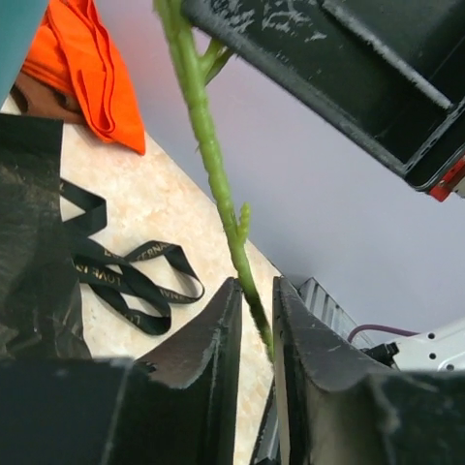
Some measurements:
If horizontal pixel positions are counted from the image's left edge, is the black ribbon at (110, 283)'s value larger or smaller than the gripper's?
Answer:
Smaller.
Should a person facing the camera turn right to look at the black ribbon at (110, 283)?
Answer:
Yes.
